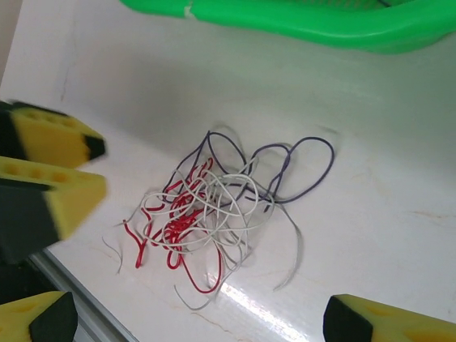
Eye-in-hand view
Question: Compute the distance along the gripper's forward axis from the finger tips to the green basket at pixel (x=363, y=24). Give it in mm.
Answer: approximately 83 mm

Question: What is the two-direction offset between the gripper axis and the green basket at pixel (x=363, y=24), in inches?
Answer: 2.7 in to the right, then 3.0 in up

